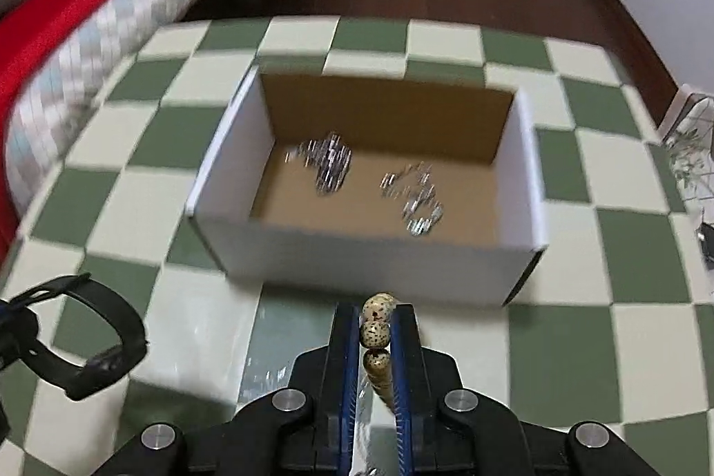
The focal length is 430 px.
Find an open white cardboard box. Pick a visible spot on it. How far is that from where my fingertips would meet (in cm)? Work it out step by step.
Where the fingertips would meet: at (377, 325), depth ≈ 12.9 cm
Open white cardboard box: at (377, 253), depth ≈ 20.2 cm
Ahead = object depth − fingertip depth = 20.2 − 12.9 = 7.3 cm
Right of the fingertips ≈ 0.1 cm
Down from the fingertips ≈ -1.5 cm
Total distance = √(ahead² + right² + down²) = √(7.3² + 0.1² + (-1.5)²) = 7.5 cm
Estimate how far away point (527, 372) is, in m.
0.217
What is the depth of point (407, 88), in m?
0.261
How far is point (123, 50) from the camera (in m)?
0.443
